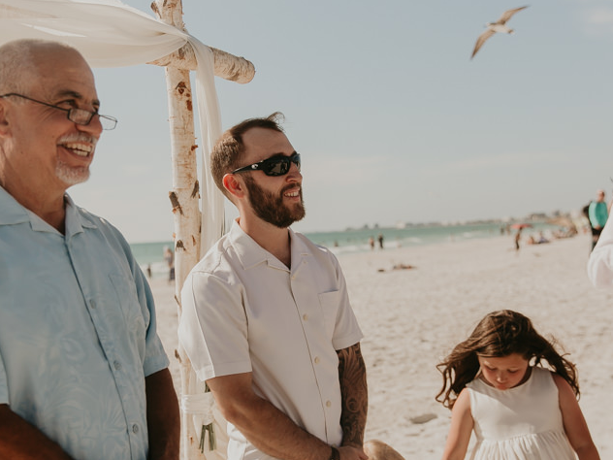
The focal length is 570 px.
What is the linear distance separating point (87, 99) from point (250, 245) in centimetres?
85

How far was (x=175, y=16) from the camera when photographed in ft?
10.4

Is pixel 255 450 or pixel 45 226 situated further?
pixel 255 450

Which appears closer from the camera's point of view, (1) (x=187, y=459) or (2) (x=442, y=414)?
(1) (x=187, y=459)

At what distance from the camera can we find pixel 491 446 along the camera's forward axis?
284cm

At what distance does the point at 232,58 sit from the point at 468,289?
14056 millimetres

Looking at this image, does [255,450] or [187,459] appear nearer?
[255,450]

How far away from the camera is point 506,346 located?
9.14 ft

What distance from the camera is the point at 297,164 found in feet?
7.81

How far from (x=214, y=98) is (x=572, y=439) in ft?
8.32

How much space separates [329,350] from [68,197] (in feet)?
3.80

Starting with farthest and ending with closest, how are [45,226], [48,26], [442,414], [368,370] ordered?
[368,370]
[442,414]
[48,26]
[45,226]

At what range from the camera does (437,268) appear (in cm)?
2654

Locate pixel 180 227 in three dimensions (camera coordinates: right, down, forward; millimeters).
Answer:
(-708, -13, 3158)

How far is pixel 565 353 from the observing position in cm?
292

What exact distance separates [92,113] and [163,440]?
108cm

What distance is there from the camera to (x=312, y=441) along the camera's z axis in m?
2.07

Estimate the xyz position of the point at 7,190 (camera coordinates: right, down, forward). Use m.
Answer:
(-0.91, -0.12, 1.67)

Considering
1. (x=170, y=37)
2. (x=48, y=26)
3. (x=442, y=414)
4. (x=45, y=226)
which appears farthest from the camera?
(x=442, y=414)

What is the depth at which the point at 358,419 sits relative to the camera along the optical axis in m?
2.32

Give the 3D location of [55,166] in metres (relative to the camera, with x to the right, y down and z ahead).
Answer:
(-0.76, -0.19, 1.68)

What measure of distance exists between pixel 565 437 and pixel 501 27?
9.20 metres

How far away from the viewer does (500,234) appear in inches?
3002
